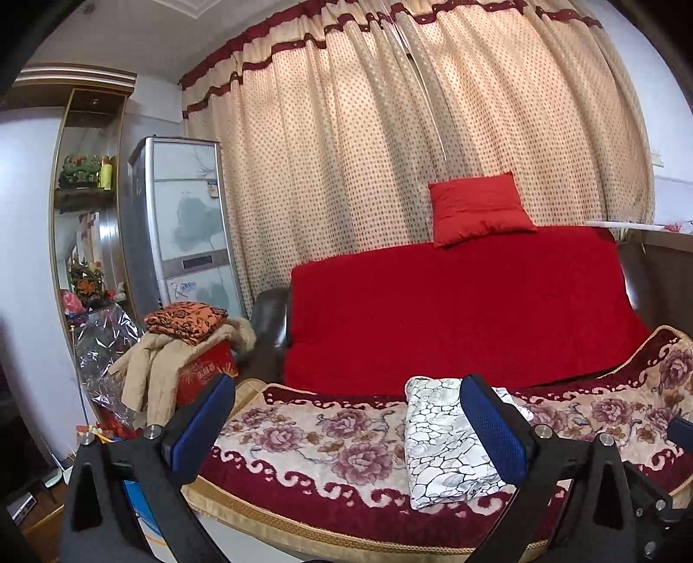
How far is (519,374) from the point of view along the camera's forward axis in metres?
0.670

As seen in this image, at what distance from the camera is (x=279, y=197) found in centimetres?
132.6

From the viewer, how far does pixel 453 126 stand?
39.92 inches

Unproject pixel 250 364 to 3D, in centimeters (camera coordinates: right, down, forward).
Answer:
(-41.0, 29.2, 107.0)

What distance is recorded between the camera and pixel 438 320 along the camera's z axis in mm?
875

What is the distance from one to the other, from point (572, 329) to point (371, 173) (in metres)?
1.063

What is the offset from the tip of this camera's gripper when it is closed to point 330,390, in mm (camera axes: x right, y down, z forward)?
(-55, 301, 787)

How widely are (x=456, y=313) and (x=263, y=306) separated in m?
0.981

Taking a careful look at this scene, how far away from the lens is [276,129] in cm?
123.1

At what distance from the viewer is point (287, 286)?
4.510 ft

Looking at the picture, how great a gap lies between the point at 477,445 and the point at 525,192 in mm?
1112

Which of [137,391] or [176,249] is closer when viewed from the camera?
[137,391]

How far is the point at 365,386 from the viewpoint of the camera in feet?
2.866

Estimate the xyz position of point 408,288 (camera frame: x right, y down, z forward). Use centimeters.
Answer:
(22.9, -3.2, 95.5)

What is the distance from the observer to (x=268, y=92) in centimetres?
119.6

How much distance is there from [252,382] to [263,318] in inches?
17.48

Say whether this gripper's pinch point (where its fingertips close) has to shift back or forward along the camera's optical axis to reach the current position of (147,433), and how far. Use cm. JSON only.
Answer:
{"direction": "back", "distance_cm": 6.6}

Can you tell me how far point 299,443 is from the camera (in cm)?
63.6

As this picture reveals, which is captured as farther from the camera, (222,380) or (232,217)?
(232,217)

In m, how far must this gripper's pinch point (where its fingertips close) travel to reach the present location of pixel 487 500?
0.469

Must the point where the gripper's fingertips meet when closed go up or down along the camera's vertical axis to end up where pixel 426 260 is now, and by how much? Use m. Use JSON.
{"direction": "up", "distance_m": 0.172}

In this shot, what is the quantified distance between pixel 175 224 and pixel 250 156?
22.76 inches

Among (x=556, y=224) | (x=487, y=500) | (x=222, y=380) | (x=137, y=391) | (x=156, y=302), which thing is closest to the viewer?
(x=222, y=380)

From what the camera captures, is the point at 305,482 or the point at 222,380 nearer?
the point at 222,380

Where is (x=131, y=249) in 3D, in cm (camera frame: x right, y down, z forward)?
(-118.0, -26.1, 110.0)

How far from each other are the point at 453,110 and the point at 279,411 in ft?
4.937

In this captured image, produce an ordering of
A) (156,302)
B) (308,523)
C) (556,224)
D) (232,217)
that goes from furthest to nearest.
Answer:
(232,217) > (156,302) > (556,224) > (308,523)
